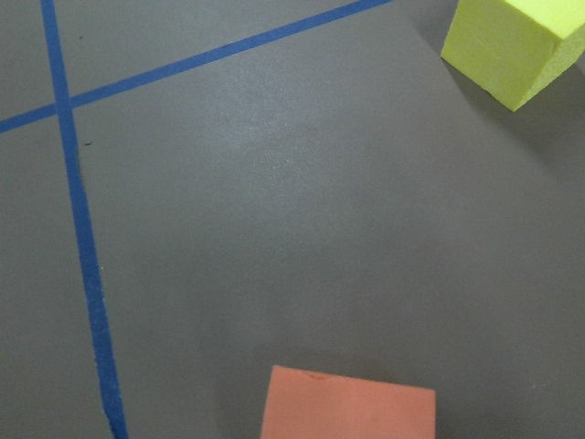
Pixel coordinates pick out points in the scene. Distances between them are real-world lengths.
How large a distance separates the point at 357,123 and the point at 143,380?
0.192 metres

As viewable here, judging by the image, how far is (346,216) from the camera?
0.244 meters

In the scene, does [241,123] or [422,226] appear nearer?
[422,226]

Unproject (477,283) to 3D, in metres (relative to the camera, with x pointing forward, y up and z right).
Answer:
(0.224, -0.035, 0.098)

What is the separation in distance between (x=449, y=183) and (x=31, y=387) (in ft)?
0.835

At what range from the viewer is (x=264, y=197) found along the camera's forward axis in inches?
9.92

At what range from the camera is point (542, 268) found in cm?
22.5

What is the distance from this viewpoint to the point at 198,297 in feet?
0.761

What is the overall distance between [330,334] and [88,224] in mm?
157

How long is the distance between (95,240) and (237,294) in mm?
93

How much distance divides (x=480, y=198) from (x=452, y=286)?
0.056 m

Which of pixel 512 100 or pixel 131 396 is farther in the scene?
pixel 512 100

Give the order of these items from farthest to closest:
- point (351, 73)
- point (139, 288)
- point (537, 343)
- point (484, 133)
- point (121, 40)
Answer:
point (121, 40) → point (351, 73) → point (484, 133) → point (139, 288) → point (537, 343)

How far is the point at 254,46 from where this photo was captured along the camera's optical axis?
0.972 feet

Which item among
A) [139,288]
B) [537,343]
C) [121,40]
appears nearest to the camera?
[537,343]

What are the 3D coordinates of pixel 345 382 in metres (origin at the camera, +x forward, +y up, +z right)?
(0.182, -0.071, 0.023)

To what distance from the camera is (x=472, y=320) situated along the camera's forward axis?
0.217 m

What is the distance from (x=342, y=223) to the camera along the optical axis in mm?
242

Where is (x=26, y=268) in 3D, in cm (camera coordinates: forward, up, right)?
(24.5, -2.9, -15.6)

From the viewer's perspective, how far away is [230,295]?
0.231 m

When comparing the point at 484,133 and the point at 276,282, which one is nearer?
the point at 276,282

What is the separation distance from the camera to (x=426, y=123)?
10.37 inches

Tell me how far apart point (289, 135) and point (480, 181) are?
0.118 m
